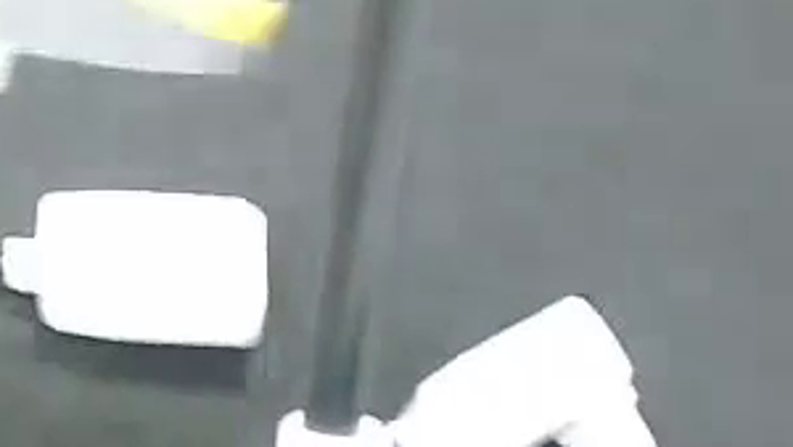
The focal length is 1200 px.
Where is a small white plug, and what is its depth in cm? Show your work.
Location: (159, 268)
Edge pixels: (3, 259), (264, 273)
Span in pixels = sqrt((264 - 3)**2 + (273 - 259)**2) = 261 px
Actual span ~ 5.9 cm
Distance from the camera = focal length * actual span / span in pixels = 1200 * 5.9 / 261 = 27.1 cm
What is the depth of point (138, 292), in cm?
26.7
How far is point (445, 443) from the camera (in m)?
0.271
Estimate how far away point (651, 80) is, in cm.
34.1
